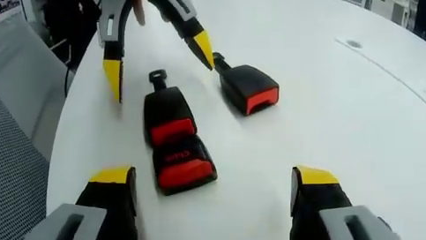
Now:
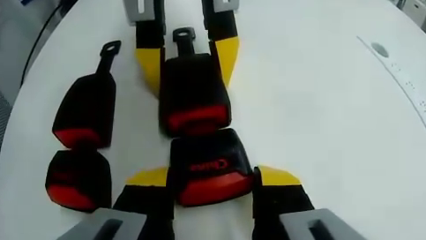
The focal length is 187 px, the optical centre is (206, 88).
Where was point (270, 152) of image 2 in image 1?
[302, 113]
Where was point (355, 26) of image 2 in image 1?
[328, 33]
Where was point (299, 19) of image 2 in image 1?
[288, 38]
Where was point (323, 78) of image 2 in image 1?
[316, 71]
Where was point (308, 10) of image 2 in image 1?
[292, 30]
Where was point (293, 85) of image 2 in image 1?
[299, 78]
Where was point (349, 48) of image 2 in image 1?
[328, 50]
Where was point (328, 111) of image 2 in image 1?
[326, 87]
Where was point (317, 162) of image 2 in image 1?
[331, 113]
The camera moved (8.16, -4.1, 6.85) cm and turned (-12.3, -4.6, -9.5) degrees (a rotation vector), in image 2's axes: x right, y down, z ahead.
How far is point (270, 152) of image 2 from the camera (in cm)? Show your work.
In image 1: (302, 113)
Lens distortion: too large to triangulate
Depth ≈ 13.1 cm
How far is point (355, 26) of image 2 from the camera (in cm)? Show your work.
In image 1: (328, 33)
Lens distortion: too large to triangulate
Depth ≈ 25.8 cm
